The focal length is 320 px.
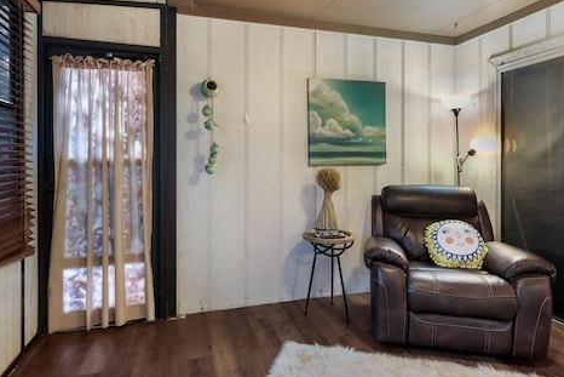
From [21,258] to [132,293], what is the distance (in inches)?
29.7

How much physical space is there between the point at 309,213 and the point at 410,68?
1.68 metres

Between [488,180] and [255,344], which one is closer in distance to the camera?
[255,344]

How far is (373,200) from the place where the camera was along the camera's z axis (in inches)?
106

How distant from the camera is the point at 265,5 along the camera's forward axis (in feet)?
7.73

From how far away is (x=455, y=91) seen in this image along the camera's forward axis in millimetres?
3059

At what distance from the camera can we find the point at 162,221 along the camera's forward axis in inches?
91.8

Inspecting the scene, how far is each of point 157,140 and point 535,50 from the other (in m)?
2.91

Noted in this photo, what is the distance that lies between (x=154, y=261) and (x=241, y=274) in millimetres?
671

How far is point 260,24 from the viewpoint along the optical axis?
97.7 inches

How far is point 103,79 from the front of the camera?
2136mm

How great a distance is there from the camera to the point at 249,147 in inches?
100

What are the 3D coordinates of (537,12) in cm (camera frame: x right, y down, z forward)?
(194, -134, 230)

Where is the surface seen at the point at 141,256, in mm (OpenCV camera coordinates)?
(-1011, 476, 2311)

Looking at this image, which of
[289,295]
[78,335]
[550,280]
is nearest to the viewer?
[550,280]

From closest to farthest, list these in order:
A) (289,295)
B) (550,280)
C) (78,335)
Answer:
(550,280) < (78,335) < (289,295)

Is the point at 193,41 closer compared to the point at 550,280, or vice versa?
the point at 550,280

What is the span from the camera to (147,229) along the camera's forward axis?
2.28m

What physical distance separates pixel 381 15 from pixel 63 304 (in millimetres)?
3215

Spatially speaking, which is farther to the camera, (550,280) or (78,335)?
(78,335)

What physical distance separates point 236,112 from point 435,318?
196 cm

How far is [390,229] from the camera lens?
2.58m

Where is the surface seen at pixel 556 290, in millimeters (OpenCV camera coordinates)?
(1995, 731, 2344)
